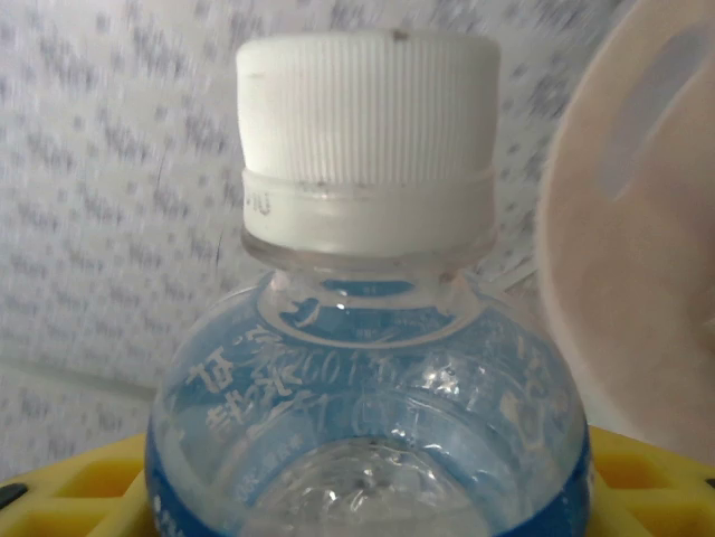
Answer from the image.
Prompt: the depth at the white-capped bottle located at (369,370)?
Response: About 0.074 m from the camera.

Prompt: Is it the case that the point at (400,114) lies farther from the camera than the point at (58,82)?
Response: no

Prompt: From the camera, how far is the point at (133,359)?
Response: It's 0.831 m away.

